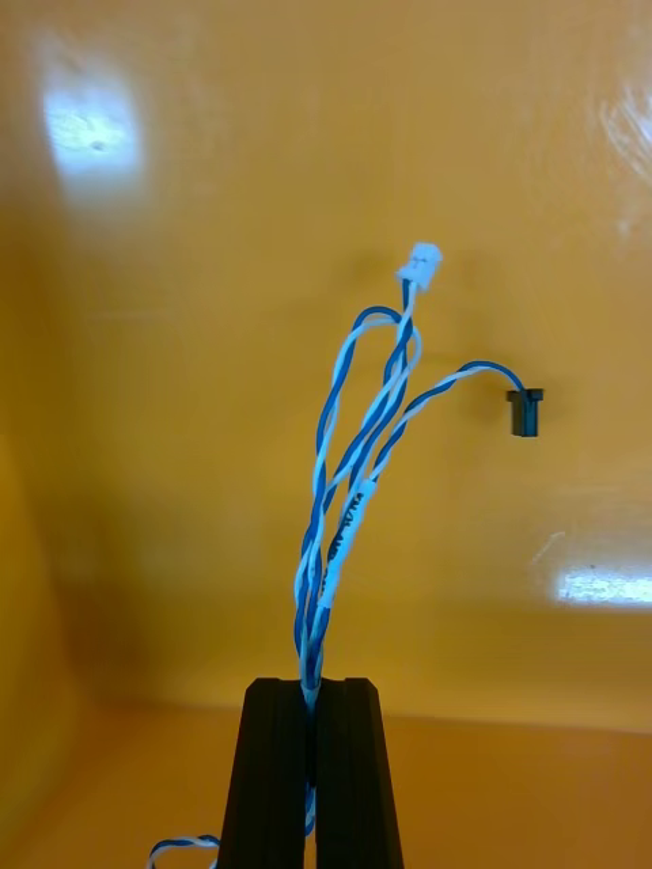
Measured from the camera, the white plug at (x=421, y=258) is 5 inches away.
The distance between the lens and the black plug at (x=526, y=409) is 5 inches.
